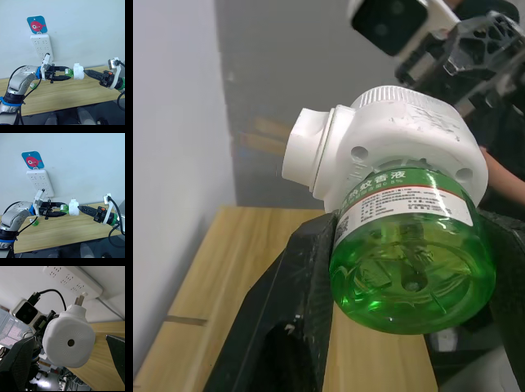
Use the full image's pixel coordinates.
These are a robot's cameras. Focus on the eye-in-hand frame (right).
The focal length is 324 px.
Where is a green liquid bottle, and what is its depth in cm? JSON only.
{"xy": [405, 245], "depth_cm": 7.4}
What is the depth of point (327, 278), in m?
0.08
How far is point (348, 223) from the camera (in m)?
0.08
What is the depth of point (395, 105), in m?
0.10
